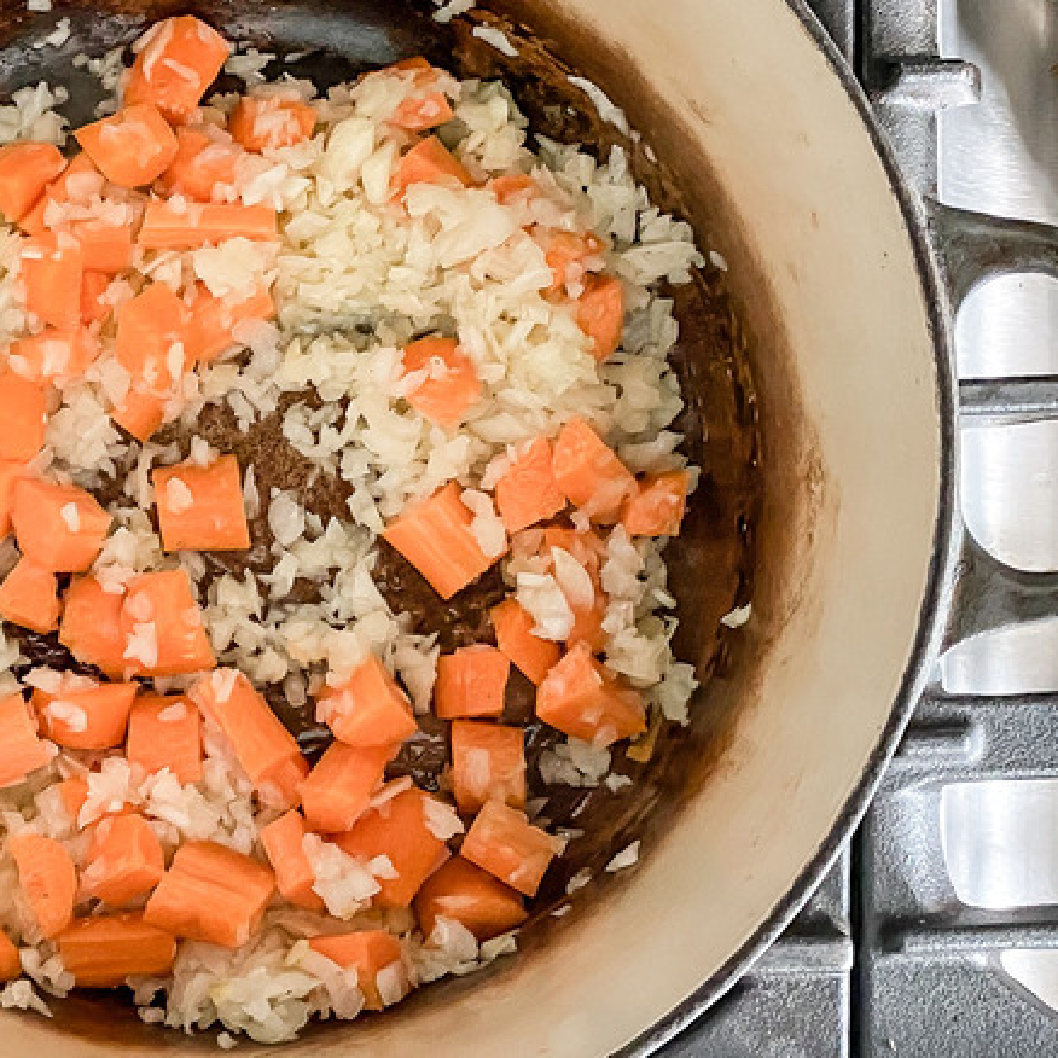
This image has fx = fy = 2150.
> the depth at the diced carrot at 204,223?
43.7cm
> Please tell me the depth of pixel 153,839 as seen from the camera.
43.2cm
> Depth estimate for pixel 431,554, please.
44.0cm
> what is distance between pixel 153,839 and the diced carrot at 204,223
12.5cm
